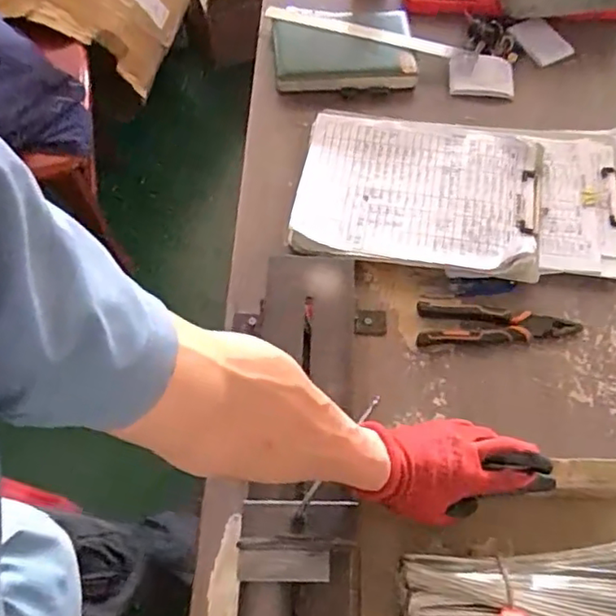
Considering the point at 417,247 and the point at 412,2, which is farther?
the point at 412,2

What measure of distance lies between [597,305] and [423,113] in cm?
37.5

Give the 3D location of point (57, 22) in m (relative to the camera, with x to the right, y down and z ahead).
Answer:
(-0.494, -0.570, 1.214)

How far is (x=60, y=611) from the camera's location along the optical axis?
0.467 meters

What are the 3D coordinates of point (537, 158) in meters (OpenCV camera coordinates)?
(0.304, -0.198, 0.762)

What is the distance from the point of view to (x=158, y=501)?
97.6cm

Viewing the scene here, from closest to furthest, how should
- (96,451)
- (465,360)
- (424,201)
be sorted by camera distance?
(465,360) → (424,201) → (96,451)

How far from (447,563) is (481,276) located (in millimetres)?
322

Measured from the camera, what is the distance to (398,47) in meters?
0.859

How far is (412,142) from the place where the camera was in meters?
0.775

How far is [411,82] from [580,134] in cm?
24.6

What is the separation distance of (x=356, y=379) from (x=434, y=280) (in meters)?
0.160

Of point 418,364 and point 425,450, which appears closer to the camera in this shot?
point 425,450

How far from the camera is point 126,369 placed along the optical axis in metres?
0.262

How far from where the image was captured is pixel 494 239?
696mm

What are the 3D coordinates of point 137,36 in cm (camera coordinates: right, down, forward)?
(-36.4, -58.8, 130.4)

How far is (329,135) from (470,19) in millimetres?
324

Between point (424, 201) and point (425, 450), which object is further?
point (424, 201)

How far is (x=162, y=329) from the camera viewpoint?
28.9cm

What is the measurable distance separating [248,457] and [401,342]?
13.42 inches

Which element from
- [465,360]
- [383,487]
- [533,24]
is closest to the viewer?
[383,487]

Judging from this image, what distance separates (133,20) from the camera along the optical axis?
4.248 feet

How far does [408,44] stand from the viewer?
2.800 ft
